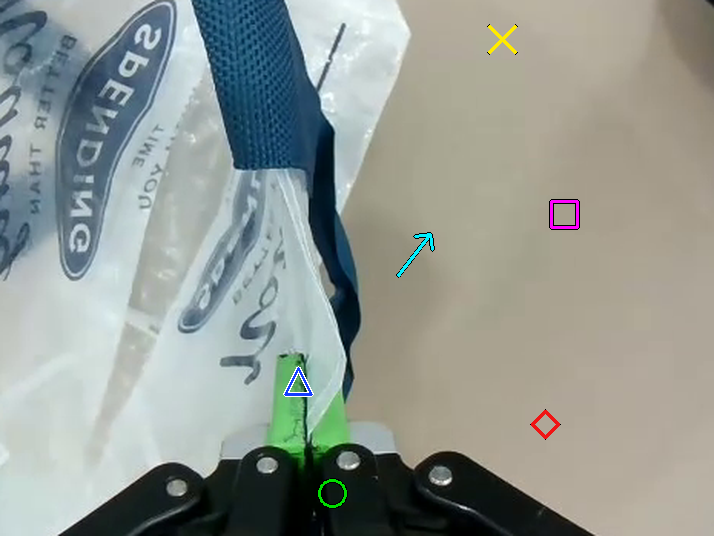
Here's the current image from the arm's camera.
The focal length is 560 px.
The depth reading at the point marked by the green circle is 3.7 inches.
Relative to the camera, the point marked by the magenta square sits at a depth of 14.3 inches.
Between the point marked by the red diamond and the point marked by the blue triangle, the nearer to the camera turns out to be the point marked by the blue triangle.
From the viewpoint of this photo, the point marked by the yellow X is 13.9 inches away.
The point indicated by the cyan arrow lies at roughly 14.1 inches from the camera.
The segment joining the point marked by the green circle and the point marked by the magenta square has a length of 12.4 inches.
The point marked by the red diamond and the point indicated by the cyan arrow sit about 6.4 inches from each other.
